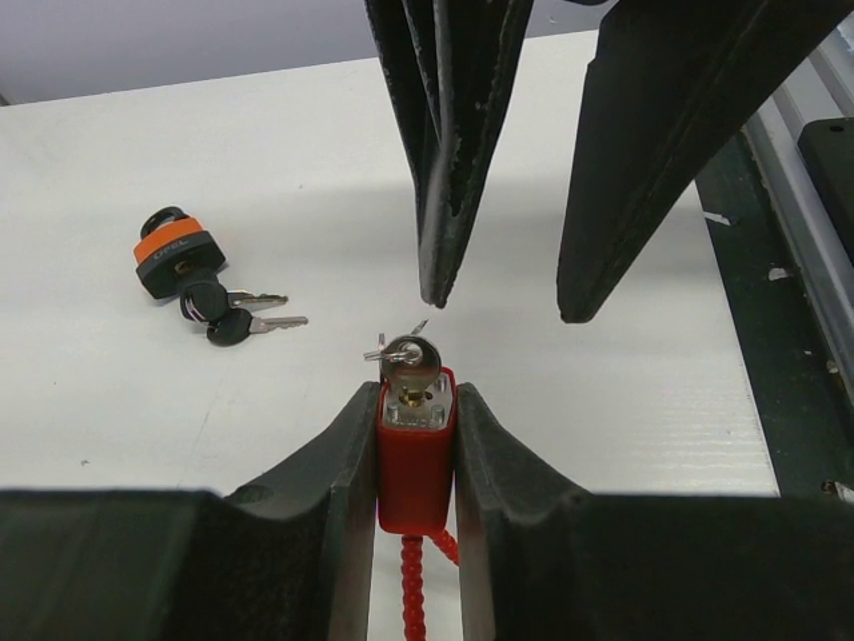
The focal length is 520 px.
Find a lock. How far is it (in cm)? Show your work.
Pixel: (176, 247)
Opposite edges: (136, 269), (206, 231)
Size in the image = sqrt((206 - 136)^2 + (269 - 231)^2) = 80 px
Physical size: about 4.4 cm
Depth = focal length * physical size / size in the image = 520 * 4.4 / 80 = 28.6 cm
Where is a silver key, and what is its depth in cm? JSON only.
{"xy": [259, 326], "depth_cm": 27.3}
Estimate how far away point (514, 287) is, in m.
0.261
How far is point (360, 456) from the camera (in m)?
0.094
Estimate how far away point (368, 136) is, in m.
0.369
